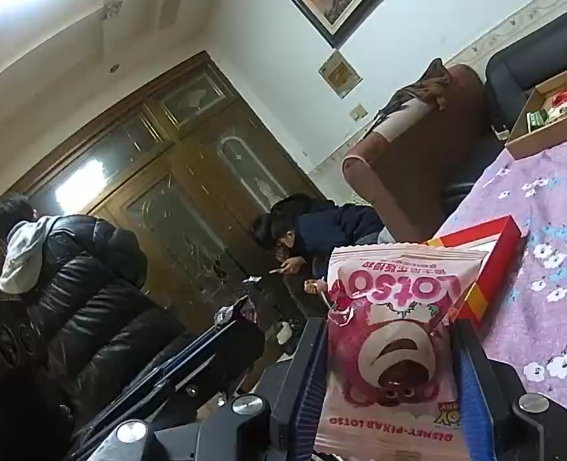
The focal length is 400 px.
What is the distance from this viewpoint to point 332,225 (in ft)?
7.228

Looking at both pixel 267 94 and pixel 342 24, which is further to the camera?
pixel 267 94

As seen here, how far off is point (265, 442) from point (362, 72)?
2.752 meters

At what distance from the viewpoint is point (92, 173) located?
122.02 inches

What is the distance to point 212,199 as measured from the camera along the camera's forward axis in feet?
11.111

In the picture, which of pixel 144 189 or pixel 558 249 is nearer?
pixel 558 249

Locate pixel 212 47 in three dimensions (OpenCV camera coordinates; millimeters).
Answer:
(-781, -1769, 3620)

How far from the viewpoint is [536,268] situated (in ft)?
1.111

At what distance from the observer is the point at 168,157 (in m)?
3.333

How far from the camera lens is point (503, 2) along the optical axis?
1.516m

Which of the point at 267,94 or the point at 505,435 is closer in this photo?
the point at 505,435

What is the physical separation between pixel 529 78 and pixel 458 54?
56.9 cm

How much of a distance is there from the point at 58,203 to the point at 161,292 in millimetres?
1156

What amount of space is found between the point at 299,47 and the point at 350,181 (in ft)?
5.329

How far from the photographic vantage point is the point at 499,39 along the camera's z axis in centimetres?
166.5

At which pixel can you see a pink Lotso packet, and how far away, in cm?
[393,349], 10.1 cm

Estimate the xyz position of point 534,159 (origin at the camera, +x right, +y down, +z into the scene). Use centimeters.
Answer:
(40.1, -11.8, 54.5)

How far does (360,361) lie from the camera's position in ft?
0.346
